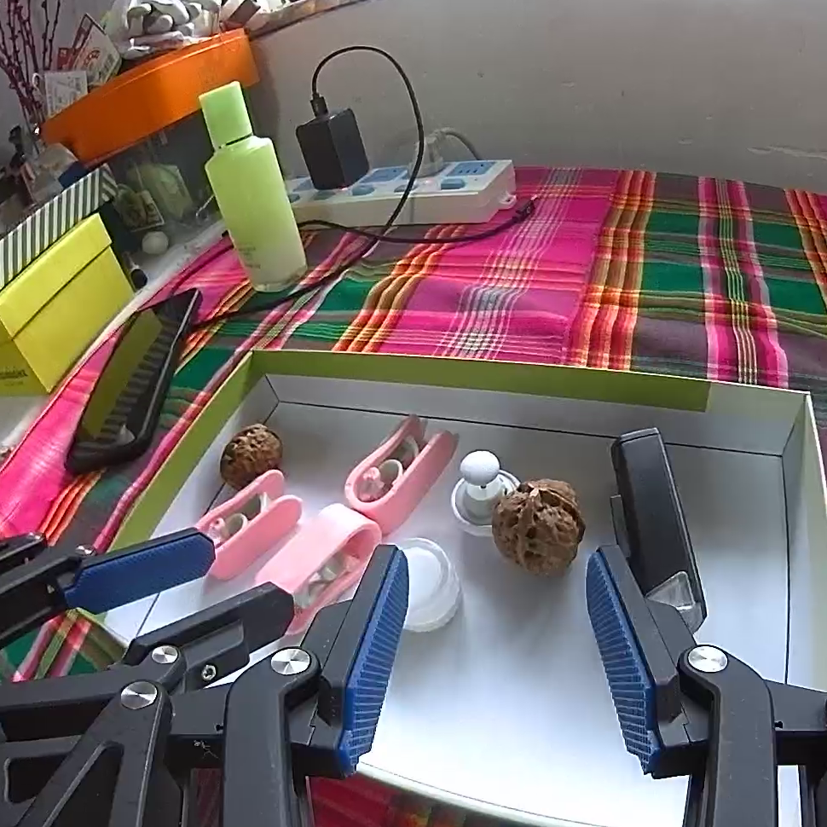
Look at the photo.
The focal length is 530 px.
[request] Is the walnut at (536, 524) small enough across to fit a 1 cm opening? Write 1 for yes and 0 for no.
[reply] 0
[request] Report the depth value at the walnut at (536, 524). Answer in a sentence.
[reply] Looking through the camera, the walnut at (536, 524) is about 15 cm away.
